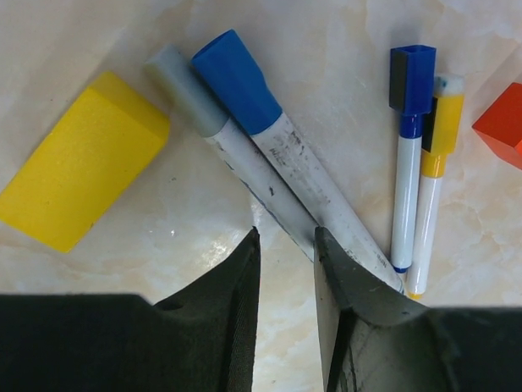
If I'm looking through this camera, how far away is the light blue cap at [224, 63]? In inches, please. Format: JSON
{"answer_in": 4.4}
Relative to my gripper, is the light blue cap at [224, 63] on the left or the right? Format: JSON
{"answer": "left"}
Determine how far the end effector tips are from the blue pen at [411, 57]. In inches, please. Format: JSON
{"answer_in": 3.2}
